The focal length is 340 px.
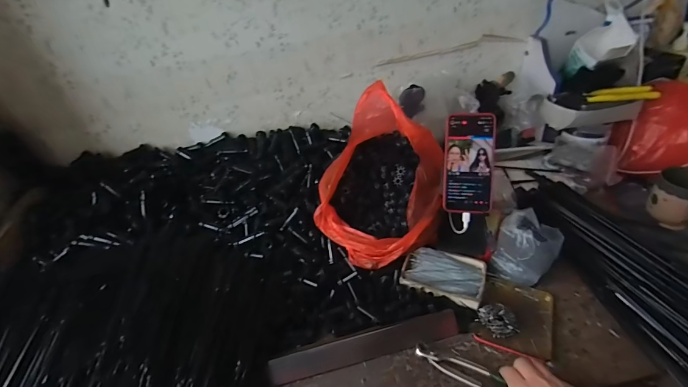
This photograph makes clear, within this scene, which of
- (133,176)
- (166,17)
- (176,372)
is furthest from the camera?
(133,176)

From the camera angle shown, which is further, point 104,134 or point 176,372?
point 104,134

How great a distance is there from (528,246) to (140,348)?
0.592 m

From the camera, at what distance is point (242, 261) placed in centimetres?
60.4

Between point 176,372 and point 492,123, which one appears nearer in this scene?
point 176,372

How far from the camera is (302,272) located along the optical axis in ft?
1.923

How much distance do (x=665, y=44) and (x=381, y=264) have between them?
3.097ft

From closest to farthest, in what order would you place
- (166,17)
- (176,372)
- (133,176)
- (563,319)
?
(176,372), (563,319), (166,17), (133,176)

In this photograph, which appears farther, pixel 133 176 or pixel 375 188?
pixel 133 176

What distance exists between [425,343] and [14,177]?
2.916 feet

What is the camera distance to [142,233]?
67.2 cm

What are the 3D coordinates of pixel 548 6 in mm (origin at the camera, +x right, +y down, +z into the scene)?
(480, -439, 808)

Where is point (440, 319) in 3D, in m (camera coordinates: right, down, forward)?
(0.146, 0.190, 0.520)

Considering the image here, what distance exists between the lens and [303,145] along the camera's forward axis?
81.2 cm

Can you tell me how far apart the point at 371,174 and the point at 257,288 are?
0.941 feet

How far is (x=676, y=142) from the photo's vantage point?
72.2 cm

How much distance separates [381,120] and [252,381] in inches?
18.88

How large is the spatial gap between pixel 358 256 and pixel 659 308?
42.6 cm

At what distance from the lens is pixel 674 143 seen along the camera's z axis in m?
0.725

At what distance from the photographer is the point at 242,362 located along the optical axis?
0.479 meters

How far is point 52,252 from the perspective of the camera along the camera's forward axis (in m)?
0.663

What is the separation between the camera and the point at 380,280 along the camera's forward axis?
1.879ft

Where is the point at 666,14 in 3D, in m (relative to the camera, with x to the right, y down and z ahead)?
(0.784, -0.434, 0.837)
